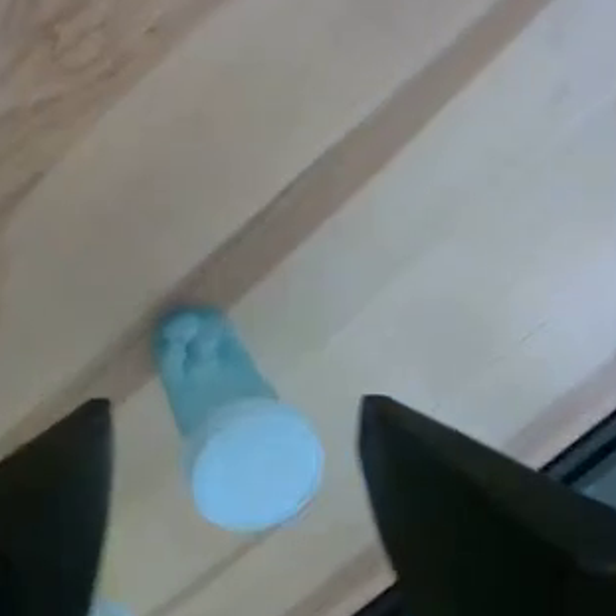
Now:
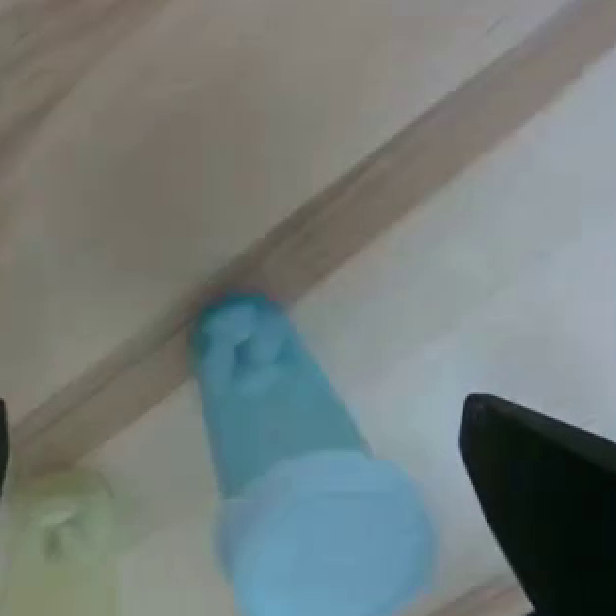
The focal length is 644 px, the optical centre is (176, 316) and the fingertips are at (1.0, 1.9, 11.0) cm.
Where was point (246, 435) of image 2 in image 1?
[197, 407]
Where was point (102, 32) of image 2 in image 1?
[74, 124]
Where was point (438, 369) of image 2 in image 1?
[344, 351]
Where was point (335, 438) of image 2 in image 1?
[255, 393]
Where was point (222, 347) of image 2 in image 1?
[177, 348]
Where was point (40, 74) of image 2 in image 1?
[29, 157]
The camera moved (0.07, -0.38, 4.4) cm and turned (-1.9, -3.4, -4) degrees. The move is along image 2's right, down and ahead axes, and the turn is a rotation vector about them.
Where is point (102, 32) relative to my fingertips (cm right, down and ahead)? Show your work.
In image 1: (74, 124)
Lens distortion: small
With the camera's turn undone = (74, 124) rotated by (1.9, 3.4, 4) degrees = (126, 97)
Parallax in y = 97 - 32 = 65 px
Pixels from centre = 97 - 316 = -219 px
Depth = (focal length × move down - pixels from centre × move ahead) / parallax = (644 × (-0.38) - (-219) × 4.4) / 65 = (-244.72 - (-963.6)) / 65 = 718.88 / 65 = 11.1 cm
Right of the camera = (x - centre x) × depth / focal length = (102 - 176) × 11.1 / 644 = -1.3 cm
Down from the camera = (y - centre y) × depth / focal length = (32 - 316) × 11.1 / 644 = -4.9 cm
Offset = (right, down, depth) - fingertips = (-1.3, -4.9, 11.1) - (1.0, 1.9, 11.0) = (-2.3, -6.8, 0.1) cm
If I closed now, would that point be between the fingertips? no
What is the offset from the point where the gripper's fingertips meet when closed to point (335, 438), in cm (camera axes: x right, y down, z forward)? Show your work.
In image 1: (255, 393)
Lens distortion: small
With the camera's turn undone = (255, 393) rotated by (1.9, 3.4, 4) degrees = (289, 379)
Parallax in y = 379 - 438 = -59 px
Pixels from centre = 379 - 316 = 63 px
Depth = (focal length × move down - pixels from centre × move ahead) / parallax = (644 × (-0.38) - 63 × 4.4) / (-59) = (-244.72 - 277.2) / (-59) = -521.92 / (-59) = 8.8 cm
Right of the camera = (x - centre x) × depth / focal length = (335 - 176) × 8.8 / 644 = 2.2 cm
Down from the camera = (y - centre y) × depth / focal length = (438 - 316) × 8.8 / 644 = 1.7 cm
Offset = (right, down, depth) - fingertips = (2.2, 1.7, 8.8) - (1.0, 1.9, 11.0) = (1.2, -0.2, -2.2) cm
If I closed now, would that point be between the fingertips? yes
